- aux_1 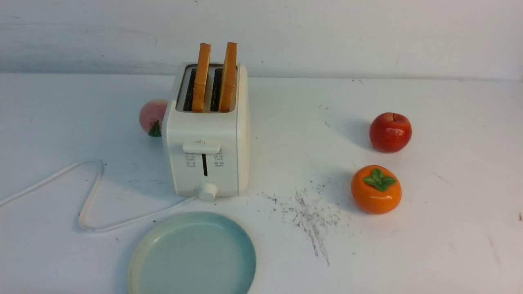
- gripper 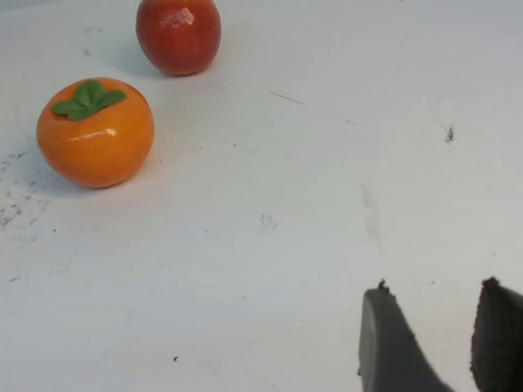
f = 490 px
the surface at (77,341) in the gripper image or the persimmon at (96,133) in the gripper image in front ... The surface at (77,341) in the gripper image.
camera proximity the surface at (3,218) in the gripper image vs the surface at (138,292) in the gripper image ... The surface at (138,292) in the gripper image.
